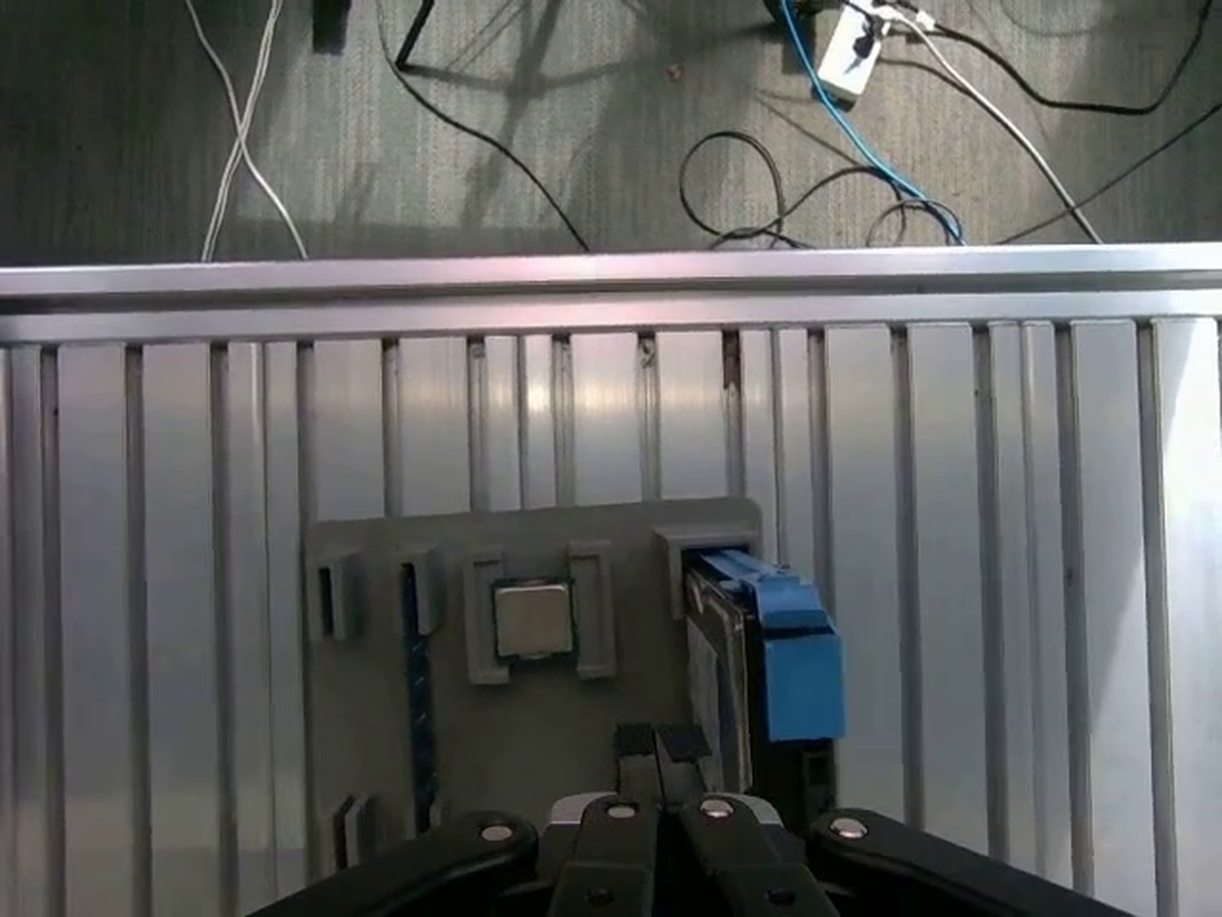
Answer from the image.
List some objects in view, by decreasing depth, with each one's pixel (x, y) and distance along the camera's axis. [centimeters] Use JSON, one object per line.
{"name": "black cable", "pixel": [940, 213], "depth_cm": 122.5}
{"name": "white power strip", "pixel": [842, 71], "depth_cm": 120.3}
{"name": "white cable", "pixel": [241, 119], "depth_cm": 120.2}
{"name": "silver computer chip", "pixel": [533, 619], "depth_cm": 33.1}

